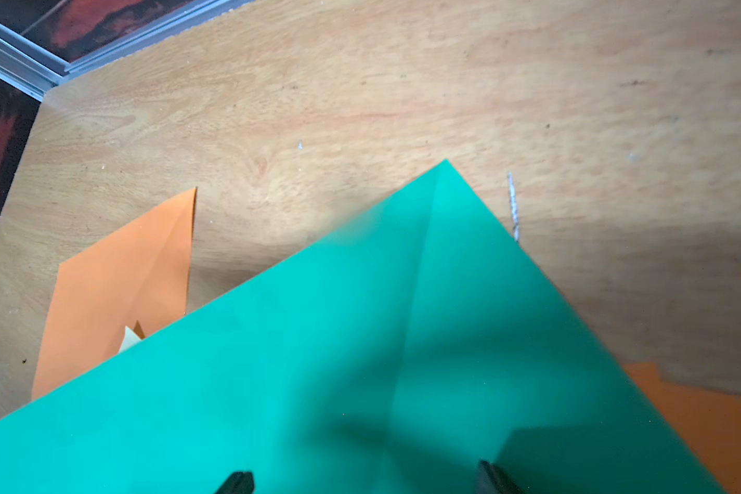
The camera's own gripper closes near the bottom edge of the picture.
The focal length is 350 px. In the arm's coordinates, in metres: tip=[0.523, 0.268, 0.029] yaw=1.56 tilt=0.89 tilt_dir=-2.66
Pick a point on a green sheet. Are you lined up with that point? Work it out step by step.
Green sheet: at (403, 355)
Going straight down, the gripper lands at: (372, 483)
Error right in the picture ≈ 0.010 m
Error up in the picture ≈ 0.034 m
Picture right, in the arm's axes = (cos(yaw), sin(yaw)) = (cos(1.56), sin(1.56)) = (0.011, 1.000)
Picture up, in the arm's axes = (-sin(yaw), cos(yaw)) = (-1.000, 0.011)
Move = error right × picture right + error up × picture up = 0.010 × (0.011, 1.000) + 0.034 × (-1.000, 0.011) = (-0.034, 0.010) m
Goal = tip + move = (0.523, 0.268) + (-0.034, 0.010) = (0.489, 0.278) m
Length of the move = √((-0.034)² + 0.010²) = 0.035 m
Lined up (within 0.02 m)? 0.035 ≥ 0.02, so no
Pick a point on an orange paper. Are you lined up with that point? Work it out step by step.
Orange paper: at (119, 284)
Going straight down, the gripper lands at: (372, 483)
Error right in the picture ≈ -0.203 m
Error up in the picture ≈ 0.092 m
Picture right, in the arm's axes = (cos(yaw), sin(yaw)) = (cos(1.56), sin(1.56)) = (0.011, 1.000)
Picture up, in the arm's axes = (-sin(yaw), cos(yaw)) = (-1.000, 0.011)
Move = error right × picture right + error up × picture up = -0.203 × (0.011, 1.000) + 0.092 × (-1.000, 0.011) = (-0.094, -0.202) m
Goal = tip + move = (0.523, 0.268) + (-0.094, -0.202) = (0.429, 0.066) m
Length of the move = √((-0.094)² + (-0.202)²) = 0.223 m
Lined up (within 0.02 m)? 0.223 ≥ 0.02, so no
